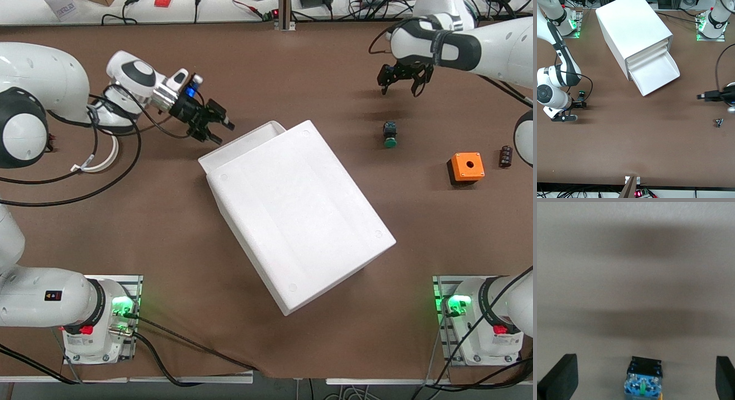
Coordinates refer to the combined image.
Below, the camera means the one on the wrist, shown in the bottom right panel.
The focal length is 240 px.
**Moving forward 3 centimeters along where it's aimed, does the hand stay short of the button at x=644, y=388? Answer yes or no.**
yes

